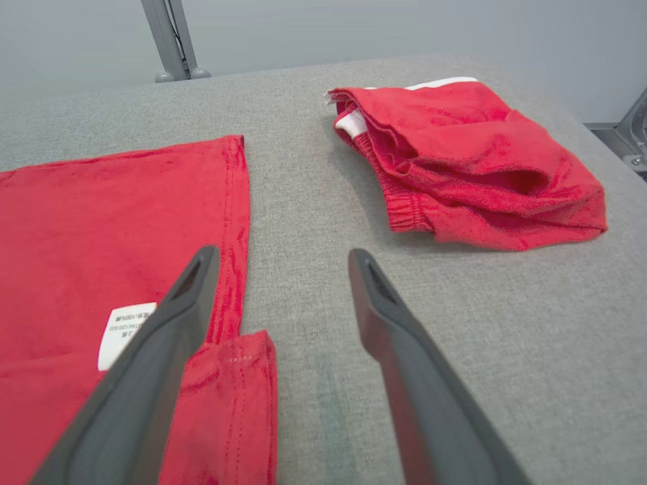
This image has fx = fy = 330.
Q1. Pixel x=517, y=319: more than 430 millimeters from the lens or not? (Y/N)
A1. N

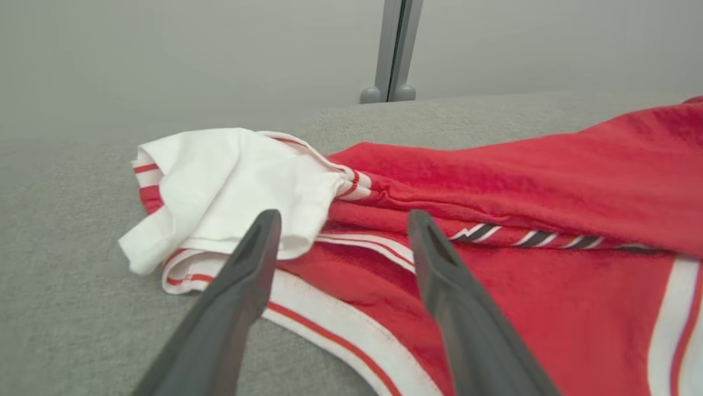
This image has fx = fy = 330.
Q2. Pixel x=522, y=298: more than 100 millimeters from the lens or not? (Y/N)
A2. Y

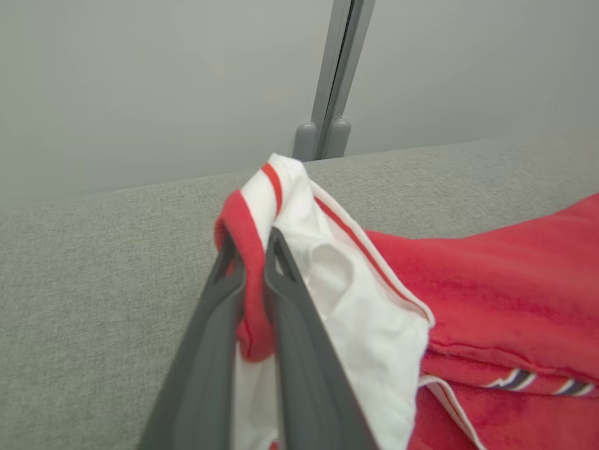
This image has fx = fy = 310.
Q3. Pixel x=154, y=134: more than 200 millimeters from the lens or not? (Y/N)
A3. Y

